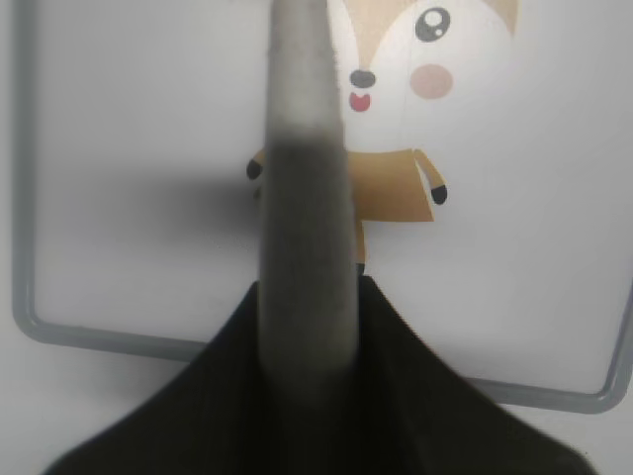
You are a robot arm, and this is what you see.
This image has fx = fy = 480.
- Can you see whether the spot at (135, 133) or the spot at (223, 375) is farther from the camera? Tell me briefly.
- The spot at (135, 133) sits farther back.
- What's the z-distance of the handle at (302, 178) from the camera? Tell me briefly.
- That's 8.4 cm.
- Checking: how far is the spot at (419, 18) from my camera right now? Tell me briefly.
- Estimated at 15.2 cm.
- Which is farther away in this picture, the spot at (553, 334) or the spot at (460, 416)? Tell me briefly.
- The spot at (553, 334).
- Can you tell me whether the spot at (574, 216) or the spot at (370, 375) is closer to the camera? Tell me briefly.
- That's the spot at (370, 375).
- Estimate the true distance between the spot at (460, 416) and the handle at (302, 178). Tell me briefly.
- ~4.4 cm
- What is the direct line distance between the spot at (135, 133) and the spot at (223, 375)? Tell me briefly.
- Straight line: 11.2 cm.
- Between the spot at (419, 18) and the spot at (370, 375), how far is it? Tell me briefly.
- That's roughly 11.4 cm.
